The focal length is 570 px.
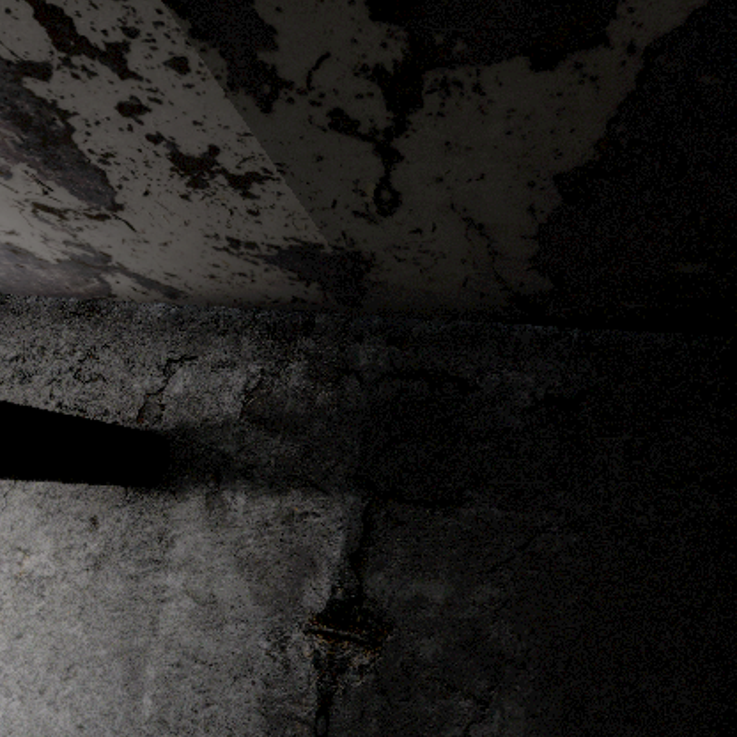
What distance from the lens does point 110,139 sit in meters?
3.23

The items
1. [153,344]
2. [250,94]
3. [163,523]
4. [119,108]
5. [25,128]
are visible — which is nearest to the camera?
[250,94]

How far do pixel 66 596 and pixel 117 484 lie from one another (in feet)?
4.88

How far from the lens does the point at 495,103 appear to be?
2.51 metres

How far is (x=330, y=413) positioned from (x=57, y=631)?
11.9ft

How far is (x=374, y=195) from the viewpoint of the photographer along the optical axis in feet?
11.3

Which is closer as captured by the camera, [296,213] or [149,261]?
[296,213]

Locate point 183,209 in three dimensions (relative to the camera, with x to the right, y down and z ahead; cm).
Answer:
(-130, -111, 400)

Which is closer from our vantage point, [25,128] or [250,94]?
[250,94]

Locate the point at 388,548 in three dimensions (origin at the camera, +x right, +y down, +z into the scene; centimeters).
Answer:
(19, 166, 523)

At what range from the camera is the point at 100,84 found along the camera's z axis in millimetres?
2766

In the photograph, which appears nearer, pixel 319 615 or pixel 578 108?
pixel 578 108

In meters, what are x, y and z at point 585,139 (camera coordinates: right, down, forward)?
(1.02, -1.07, 2.66)

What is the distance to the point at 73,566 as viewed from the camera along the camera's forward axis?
234 inches

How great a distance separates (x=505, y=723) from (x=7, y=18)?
5643 millimetres

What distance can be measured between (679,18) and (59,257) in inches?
207

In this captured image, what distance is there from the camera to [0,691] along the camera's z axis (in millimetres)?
5817

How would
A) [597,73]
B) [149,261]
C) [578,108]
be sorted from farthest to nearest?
1. [149,261]
2. [578,108]
3. [597,73]

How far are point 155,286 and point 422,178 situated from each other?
3659mm

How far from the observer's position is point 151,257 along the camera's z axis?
504 centimetres

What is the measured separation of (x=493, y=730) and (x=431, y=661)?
28.0 inches

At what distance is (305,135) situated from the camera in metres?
2.94

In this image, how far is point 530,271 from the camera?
421 cm
